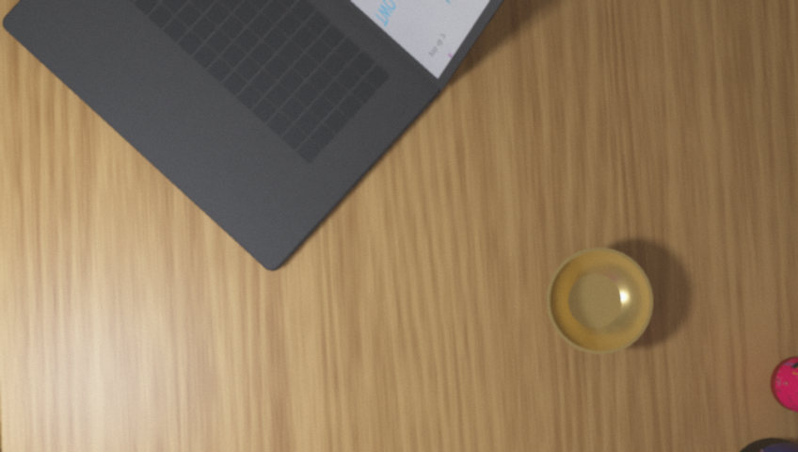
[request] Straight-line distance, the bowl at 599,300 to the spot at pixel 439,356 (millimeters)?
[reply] 158
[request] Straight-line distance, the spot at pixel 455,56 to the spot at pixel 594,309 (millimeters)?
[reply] 267
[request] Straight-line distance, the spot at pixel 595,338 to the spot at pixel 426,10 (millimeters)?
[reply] 336
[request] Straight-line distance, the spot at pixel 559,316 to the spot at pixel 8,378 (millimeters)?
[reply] 516
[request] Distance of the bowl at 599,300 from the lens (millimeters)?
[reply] 1065
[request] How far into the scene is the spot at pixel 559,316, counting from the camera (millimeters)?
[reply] 1053
